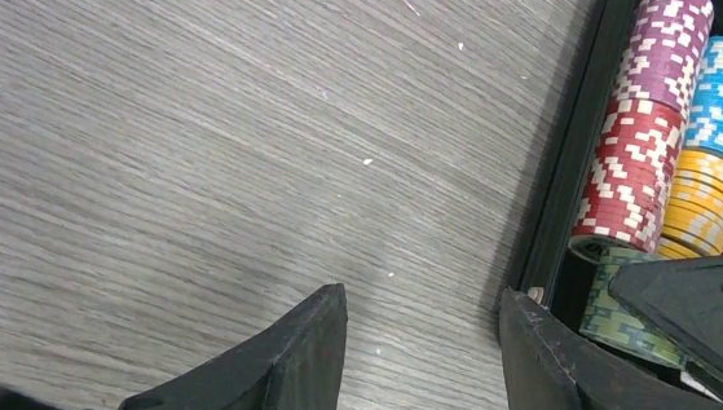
Query: i need the depth for the table @ column 141, row 117
I need it in mm.
Result: Estimated at 195 millimetres.
Query: Can you tell how much farther the camera is from the spot at column 476, row 206 than from the spot at column 280, row 246? I need it in mm.
Result: The gap is 36 millimetres.
Query: Depth estimate for the spot at column 336, row 239, please. I need it in mm.
Result: Roughly 216 millimetres.
Query: Is the spot at column 101, row 48 or is the spot at column 519, row 115 the farther one from the camera?
Result: The spot at column 519, row 115 is more distant.
Query: Report the depth value at the spot at column 329, row 31. I need it in mm.
Result: Somewhere near 226 millimetres.
Query: Tell me how far into the scene the spot at column 43, row 114 sits, measured from the camera. I need it in mm.
Result: It's 185 millimetres away.
